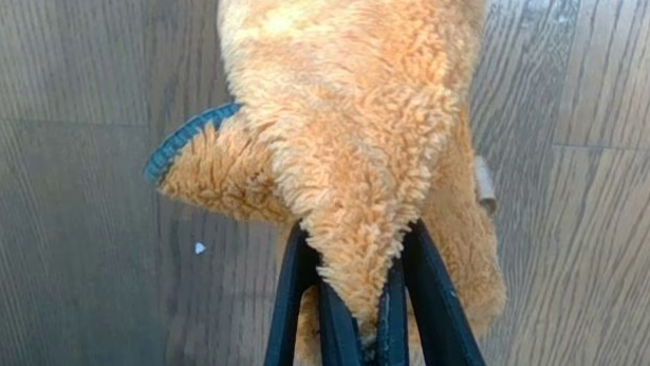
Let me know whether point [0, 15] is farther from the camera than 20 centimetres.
yes
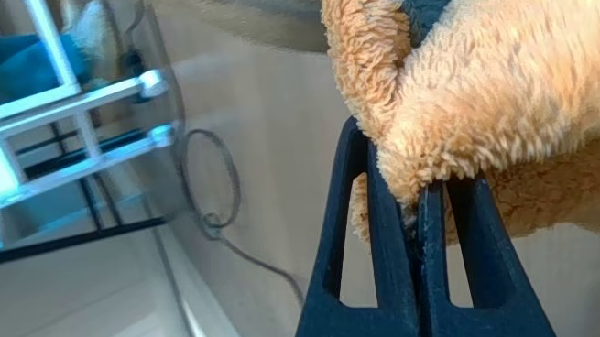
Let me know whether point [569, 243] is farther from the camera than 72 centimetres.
no
